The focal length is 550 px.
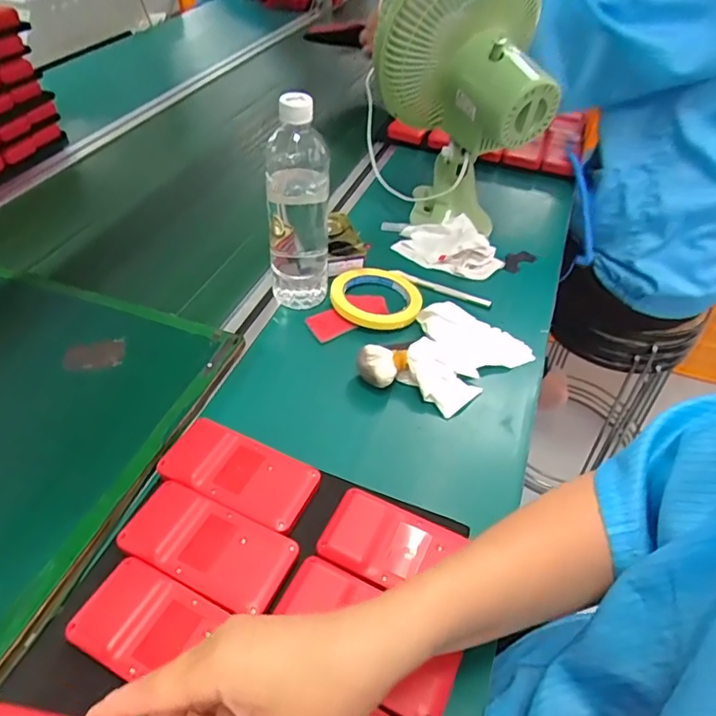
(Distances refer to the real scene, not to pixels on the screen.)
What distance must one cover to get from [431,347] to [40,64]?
1292mm

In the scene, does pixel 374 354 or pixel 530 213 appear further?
pixel 530 213

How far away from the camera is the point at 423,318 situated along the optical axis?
605 mm

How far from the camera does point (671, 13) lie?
2.675ft

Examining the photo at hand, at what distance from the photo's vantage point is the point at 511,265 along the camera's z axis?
28.52 inches

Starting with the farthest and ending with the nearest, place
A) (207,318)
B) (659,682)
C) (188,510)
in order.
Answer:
(207,318) → (188,510) → (659,682)

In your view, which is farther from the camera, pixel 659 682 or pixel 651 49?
pixel 651 49

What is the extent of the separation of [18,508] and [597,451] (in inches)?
41.58

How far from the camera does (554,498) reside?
0.36 meters

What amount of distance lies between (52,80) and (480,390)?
1.38 m

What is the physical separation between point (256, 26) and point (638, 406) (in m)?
1.56

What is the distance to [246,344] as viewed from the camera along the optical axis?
1.897 ft

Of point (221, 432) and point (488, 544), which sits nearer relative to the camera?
point (488, 544)

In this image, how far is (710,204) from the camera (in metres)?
0.88

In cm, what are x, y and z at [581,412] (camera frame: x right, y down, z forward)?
(62.7, 15.2, 154.8)

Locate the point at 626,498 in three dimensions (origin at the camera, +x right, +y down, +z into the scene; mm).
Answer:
(164, 86, 338)

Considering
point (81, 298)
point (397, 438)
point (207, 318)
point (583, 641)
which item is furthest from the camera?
point (207, 318)

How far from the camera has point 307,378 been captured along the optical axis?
0.57m

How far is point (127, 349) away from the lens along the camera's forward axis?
552 mm

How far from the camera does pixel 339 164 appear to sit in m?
0.95

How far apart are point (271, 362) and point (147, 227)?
1.49 meters

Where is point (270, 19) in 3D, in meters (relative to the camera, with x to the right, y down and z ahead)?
(-0.262, -1.015, 1.653)

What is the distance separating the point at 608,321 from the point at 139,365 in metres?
0.84
